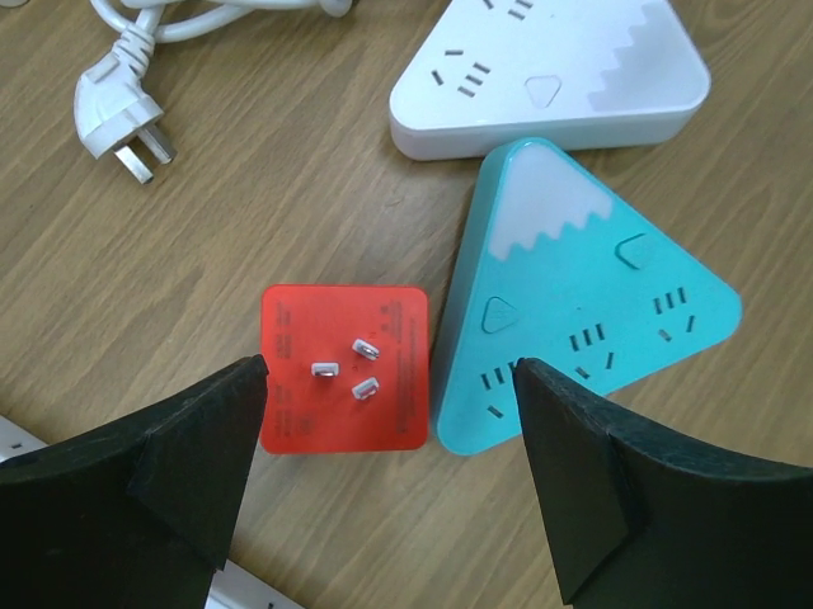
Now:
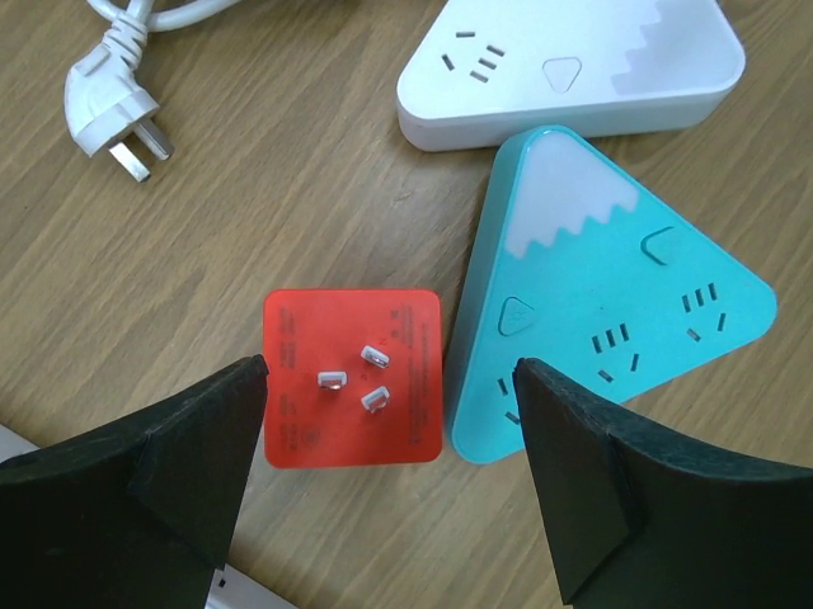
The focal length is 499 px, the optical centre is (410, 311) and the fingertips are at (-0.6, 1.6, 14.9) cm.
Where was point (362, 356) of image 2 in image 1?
[353, 348]
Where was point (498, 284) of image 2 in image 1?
[482, 285]
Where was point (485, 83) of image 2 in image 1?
[472, 97]
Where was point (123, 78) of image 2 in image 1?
[131, 85]
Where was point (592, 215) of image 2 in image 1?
[570, 221]
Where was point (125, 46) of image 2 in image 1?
[133, 55]
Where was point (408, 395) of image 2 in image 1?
[396, 386]
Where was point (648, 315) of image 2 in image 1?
[622, 316]
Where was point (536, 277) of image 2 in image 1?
[518, 278]
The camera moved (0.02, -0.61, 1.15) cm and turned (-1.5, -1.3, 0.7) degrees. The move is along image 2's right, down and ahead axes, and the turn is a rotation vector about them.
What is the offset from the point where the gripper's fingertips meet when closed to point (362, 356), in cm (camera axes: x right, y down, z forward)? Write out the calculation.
Same point in image 1: (353, 348)
Lens distortion: small
Corrected for the turn = (353, 348) rotated by (1.5, 1.3, -0.7) degrees = (365, 335)
Parallax in y = 335 − 356 = -21 px
Pixels from centre = 335 − 311 = 24 px
Depth = (focal length × move down − pixels from centre × move ahead) / parallax = (499 × (-0.61) − 24 × 1.15) / (-21) = (-304.39 − 27.6) / (-21) = -331.99 / (-21) = 15.8 cm
Right of the camera = (x − centre x) × depth / focal length = (362 − 410) × 15.8 / 499 = -1.5 cm
Down from the camera = (y − centre y) × depth / focal length = (356 − 311) × 15.8 / 499 = 1.4 cm
From the fingertips = (right, down, depth) − fingertips = (-1.5, 1.4, 15.8) − (-0.6, 1.6, 14.9) = (-0.9, -0.2, 0.9) cm
Between the fingers? maybe
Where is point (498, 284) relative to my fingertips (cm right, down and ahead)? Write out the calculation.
Same point in image 1: (482, 285)
Lens distortion: small
Corrected for the turn = (482, 285) rotated by (1.5, 1.3, -0.7) degrees = (493, 271)
Parallax in y = 271 − 284 = -13 px
Pixels from centre = 271 − 311 = -40 px
Depth = (focal length × move down − pixels from centre × move ahead) / parallax = (499 × (-0.61) − (-40) × 1.15) / (-13) = (-304.39 − (-46)) / (-13) = -258.39 / (-13) = 19.9 cm
Right of the camera = (x − centre x) × depth / focal length = (498 − 410) × 19.9 / 499 = 3.5 cm
Down from the camera = (y − centre y) × depth / focal length = (284 − 311) × 19.9 / 499 = -1.1 cm
From the fingertips = (right, down, depth) − fingertips = (3.5, -1.1, 19.9) − (-0.6, 1.6, 14.9) = (4.1, -2.7, 5.0) cm
Between the fingers? no
